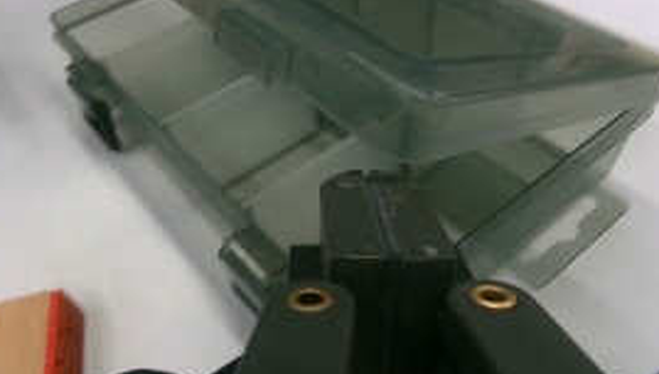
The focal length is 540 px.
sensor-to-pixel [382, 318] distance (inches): 3.1
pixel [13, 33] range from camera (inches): 11.9
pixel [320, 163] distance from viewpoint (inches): 6.1
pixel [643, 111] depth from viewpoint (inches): 6.6
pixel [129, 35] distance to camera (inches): 9.8
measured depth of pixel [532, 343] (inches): 2.5
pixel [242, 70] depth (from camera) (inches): 9.6
